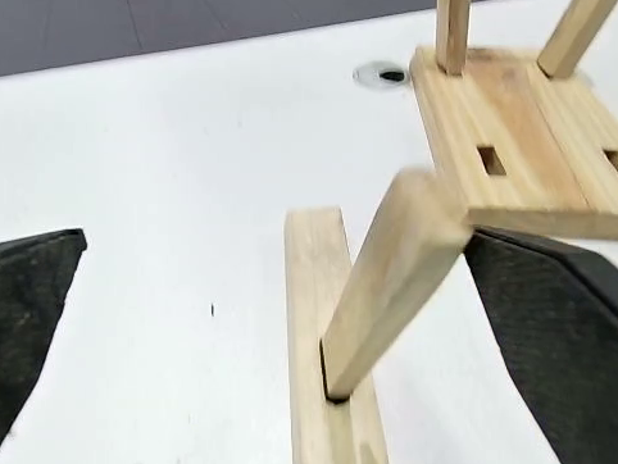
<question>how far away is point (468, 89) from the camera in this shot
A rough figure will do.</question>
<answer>15 inches</answer>
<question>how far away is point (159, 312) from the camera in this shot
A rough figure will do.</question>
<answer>9 inches</answer>
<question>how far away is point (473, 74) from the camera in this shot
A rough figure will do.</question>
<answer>16 inches</answer>
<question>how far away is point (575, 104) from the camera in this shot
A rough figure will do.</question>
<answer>14 inches</answer>
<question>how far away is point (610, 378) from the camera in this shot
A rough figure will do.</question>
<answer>2 inches</answer>
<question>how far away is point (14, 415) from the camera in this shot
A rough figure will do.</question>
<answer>3 inches</answer>
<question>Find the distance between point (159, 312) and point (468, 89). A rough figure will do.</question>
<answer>13 inches</answer>
